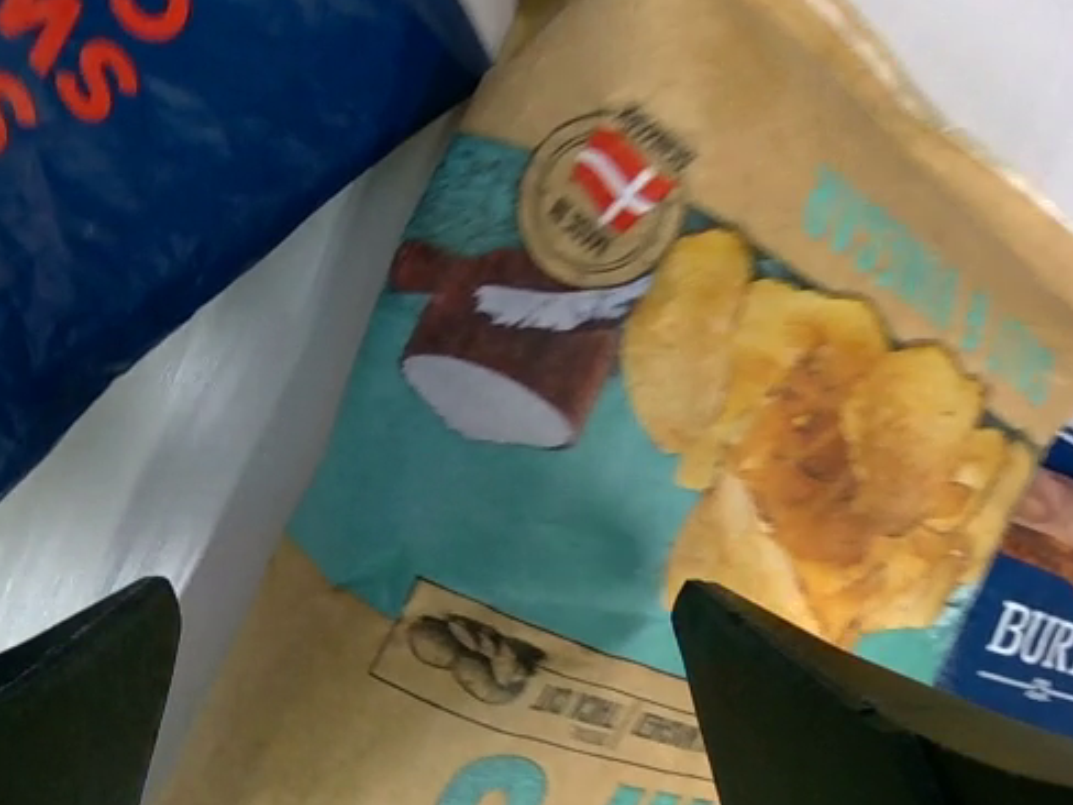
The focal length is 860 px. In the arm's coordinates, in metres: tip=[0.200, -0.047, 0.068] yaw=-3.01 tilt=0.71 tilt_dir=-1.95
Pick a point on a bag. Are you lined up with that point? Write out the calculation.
Bag: at (7, 168)
Going straight down, the gripper lands at: (418, 594)
Offset right in the image ≈ -0.062 m
Offset up in the image ≈ 0.072 m
Image right, in the arm's axes = (cos(yaw), sin(yaw)) = (cos(-3.01), sin(-3.01)) = (-0.991, -0.131)
Image up, in the arm's axes = (-sin(yaw), cos(yaw)) = (0.131, -0.991)
Move = offset right × image right + offset up × image up = -0.062 × (-0.991, -0.131) + 0.072 × (0.131, -0.991) = (0.071, -0.063) m
Target = tip + move = (0.200, -0.047) + (0.071, -0.063) = (0.271, -0.110) m
Distance to move = √(0.071² + (-0.063)²) = 0.095 m
Lined up (within 0.02 m)? 0.095 ≥ 0.02, so no
